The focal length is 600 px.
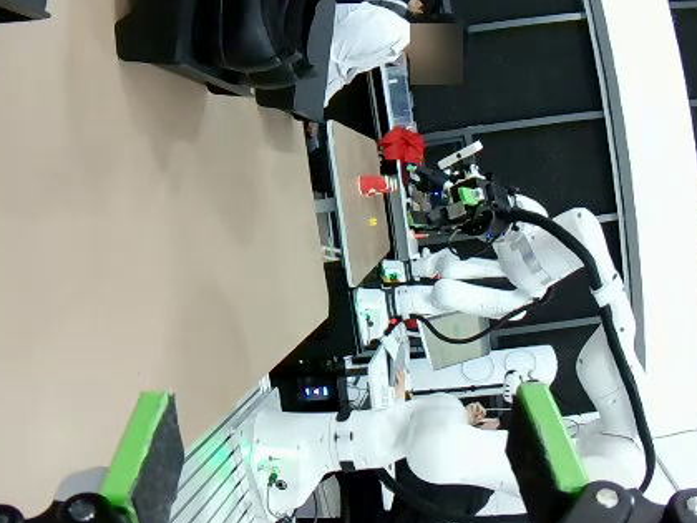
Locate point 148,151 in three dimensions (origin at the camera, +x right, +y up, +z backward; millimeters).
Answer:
(-202, 109, -578)

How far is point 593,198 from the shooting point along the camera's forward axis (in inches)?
189.57

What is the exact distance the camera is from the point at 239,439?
101.5cm

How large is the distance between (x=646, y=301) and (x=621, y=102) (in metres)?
1.618

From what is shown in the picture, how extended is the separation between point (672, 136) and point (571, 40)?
1.197m

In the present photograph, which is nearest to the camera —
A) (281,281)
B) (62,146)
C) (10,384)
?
(10,384)

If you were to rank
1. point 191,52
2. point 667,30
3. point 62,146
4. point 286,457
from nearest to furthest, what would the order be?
point 62,146 < point 191,52 < point 286,457 < point 667,30

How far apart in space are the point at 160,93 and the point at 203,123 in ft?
0.366

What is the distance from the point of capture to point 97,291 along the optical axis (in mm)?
467

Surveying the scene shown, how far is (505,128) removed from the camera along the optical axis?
16.231 feet

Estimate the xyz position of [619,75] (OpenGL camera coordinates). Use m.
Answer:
(2.168, 1.464, -4.301)

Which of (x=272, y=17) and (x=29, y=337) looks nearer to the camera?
(x=29, y=337)

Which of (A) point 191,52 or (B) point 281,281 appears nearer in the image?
(A) point 191,52

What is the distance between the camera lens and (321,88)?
1.089 meters

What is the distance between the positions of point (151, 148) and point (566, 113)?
4.802 metres

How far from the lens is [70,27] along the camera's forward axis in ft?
1.474

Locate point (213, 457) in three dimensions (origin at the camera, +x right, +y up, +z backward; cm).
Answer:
(-21.8, -31.7, -92.2)

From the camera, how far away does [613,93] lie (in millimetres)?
4422

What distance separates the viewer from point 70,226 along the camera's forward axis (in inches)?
17.33

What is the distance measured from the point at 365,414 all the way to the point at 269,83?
659 mm

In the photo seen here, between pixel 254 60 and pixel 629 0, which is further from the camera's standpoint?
pixel 629 0

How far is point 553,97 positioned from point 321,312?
14.076ft

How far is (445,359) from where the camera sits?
3.378 m
